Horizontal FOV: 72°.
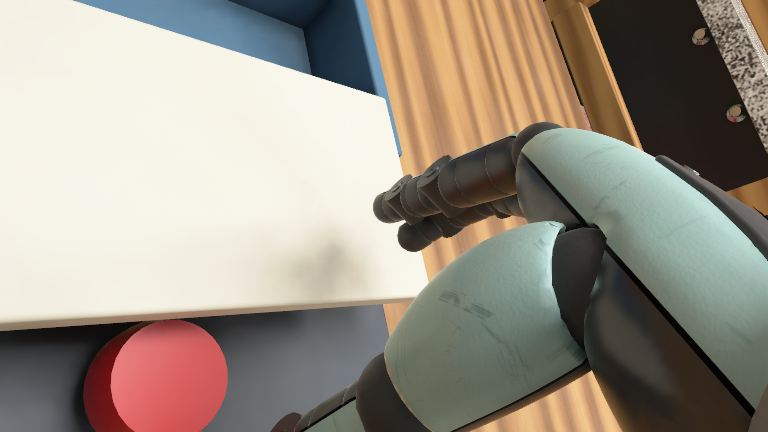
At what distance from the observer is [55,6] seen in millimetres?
162

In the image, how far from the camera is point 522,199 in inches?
4.05

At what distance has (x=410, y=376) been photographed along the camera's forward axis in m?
0.085

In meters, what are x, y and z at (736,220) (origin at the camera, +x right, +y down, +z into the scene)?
(0.045, 0.001, 0.067)

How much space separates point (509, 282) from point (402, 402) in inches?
1.13

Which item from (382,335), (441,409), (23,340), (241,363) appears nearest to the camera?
(441,409)

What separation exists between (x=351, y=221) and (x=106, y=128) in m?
0.095

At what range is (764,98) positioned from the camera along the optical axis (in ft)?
3.764

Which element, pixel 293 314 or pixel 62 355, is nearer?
pixel 62 355

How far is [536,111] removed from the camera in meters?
0.585

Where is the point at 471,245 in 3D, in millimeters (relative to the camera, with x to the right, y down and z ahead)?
(67, 22, 404)

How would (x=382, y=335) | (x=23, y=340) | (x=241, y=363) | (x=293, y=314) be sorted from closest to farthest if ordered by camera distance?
(x=23, y=340)
(x=241, y=363)
(x=293, y=314)
(x=382, y=335)

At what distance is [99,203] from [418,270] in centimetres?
13.1

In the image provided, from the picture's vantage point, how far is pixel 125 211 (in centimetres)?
15.5

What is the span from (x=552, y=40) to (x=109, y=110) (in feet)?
2.168

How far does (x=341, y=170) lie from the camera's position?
0.224 metres

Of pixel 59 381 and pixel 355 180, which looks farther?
pixel 355 180

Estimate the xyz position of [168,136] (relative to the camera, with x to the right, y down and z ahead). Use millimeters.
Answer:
(-70, -26, 173)

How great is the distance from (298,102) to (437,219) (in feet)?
0.271

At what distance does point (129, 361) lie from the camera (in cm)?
15.6

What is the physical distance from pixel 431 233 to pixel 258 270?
0.060 metres

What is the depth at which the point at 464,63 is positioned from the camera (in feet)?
1.661
